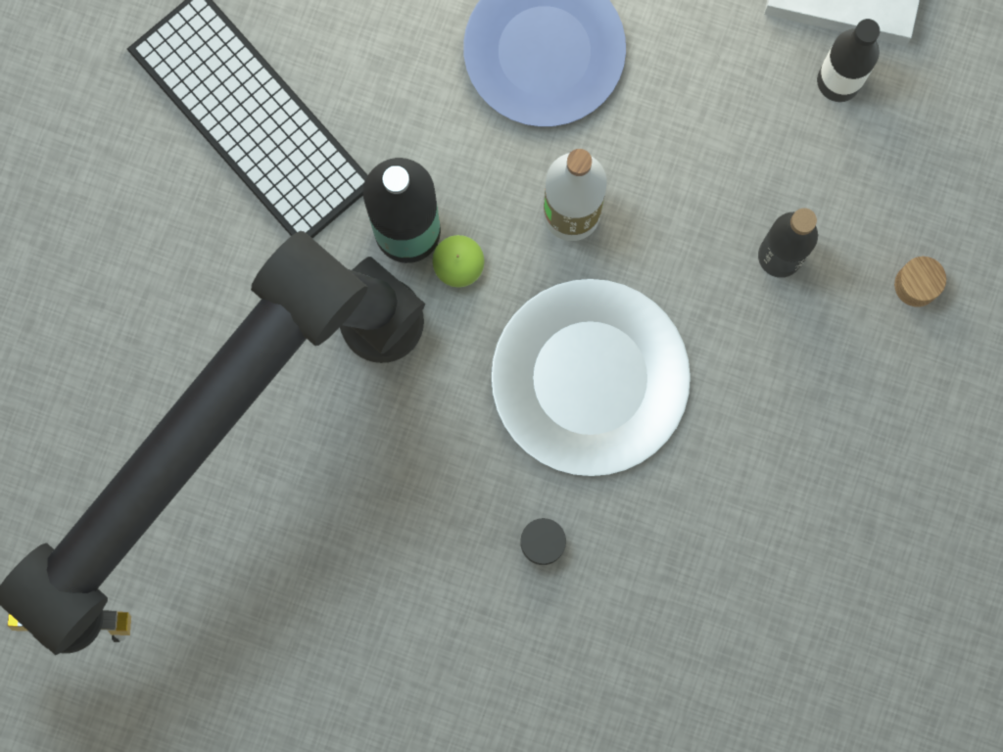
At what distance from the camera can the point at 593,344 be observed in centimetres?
284.9

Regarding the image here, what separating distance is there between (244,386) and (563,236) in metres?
0.69

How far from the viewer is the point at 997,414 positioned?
2.84 metres

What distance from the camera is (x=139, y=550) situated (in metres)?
2.82

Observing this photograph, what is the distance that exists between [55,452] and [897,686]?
3.727 ft

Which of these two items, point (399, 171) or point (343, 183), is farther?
point (343, 183)

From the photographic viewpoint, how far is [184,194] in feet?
9.45

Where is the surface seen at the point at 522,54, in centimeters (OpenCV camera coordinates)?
(2.8, -43.1, 290.1)

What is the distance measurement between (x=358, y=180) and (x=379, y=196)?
26.6cm

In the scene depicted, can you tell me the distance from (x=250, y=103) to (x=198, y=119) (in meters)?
0.07

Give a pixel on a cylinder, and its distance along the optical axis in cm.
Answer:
(543,541), 277.8 cm

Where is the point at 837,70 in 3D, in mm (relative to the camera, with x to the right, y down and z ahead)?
(431, -391, 2775)

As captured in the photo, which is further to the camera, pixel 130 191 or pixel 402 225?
pixel 130 191

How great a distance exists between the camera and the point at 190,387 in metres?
2.31

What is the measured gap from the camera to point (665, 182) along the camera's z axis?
9.455ft

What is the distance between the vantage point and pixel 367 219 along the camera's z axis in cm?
287.6

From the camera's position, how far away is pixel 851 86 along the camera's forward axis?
2.82 m
